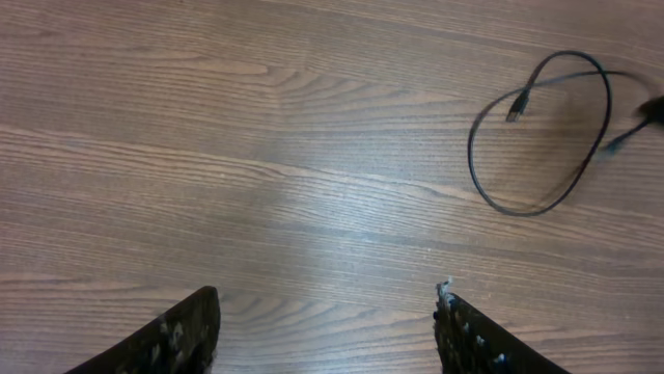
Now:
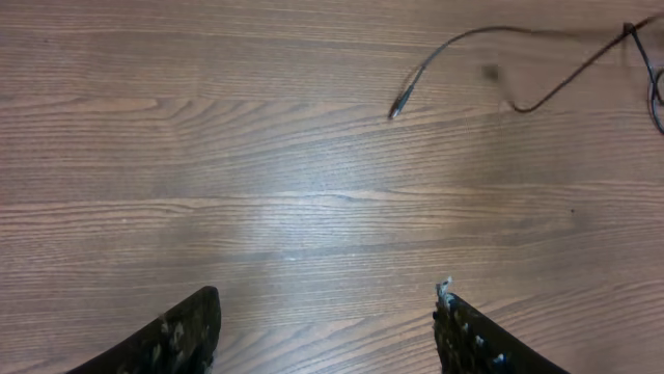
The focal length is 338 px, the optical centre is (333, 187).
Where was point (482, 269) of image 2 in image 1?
[563, 292]
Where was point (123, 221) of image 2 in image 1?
[222, 176]
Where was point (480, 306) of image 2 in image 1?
[552, 330]
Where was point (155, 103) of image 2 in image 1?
[265, 70]
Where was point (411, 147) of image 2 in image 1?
[508, 150]
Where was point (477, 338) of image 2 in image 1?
on the gripper
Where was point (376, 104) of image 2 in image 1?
[477, 101]
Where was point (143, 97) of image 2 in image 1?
[256, 62]
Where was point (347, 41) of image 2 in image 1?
[458, 32]
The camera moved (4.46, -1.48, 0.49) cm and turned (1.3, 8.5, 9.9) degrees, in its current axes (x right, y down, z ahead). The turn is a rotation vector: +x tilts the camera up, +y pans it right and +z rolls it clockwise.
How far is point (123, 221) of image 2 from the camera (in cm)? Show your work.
Match in image 1: (222, 176)
Lens distortion: small
With the camera's turn undone = (222, 176) rotated by (-1.3, -8.5, -9.9) degrees = (164, 208)
Parallax in x = 164 − 123 = 41 px
Pixels from centre = 164 − 333 = -169 px
Depth = (focal length × move right − pixels from centre × move ahead) ÷ parallax = (338 × 4.46 − (-169) × 0.49) ÷ 41 = (1507.48 − (-82.81)) ÷ 41 = 1590.29 ÷ 41 = 38.8 cm
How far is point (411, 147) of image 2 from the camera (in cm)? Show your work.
Match in image 1: (508, 150)
Lens distortion: small
With the camera's turn undone = (508, 150) rotated by (-1.3, -8.5, -9.9) degrees = (441, 136)
Parallax in x = 441 − 411 = 30 px
Pixels from centre = 441 − 333 = 108 px
Depth = (focal length × move right − pixels from centre × move ahead) ÷ parallax = (338 × 4.46 − 108 × 0.49) ÷ 30 = (1507.48 − 52.92) ÷ 30 = 1454.56 ÷ 30 = 48.5 cm
